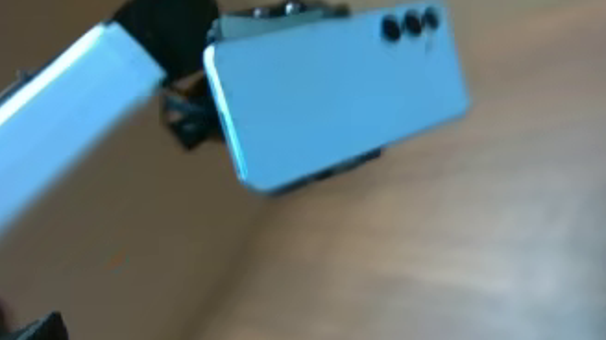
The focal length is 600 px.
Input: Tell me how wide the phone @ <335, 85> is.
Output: 73 mm
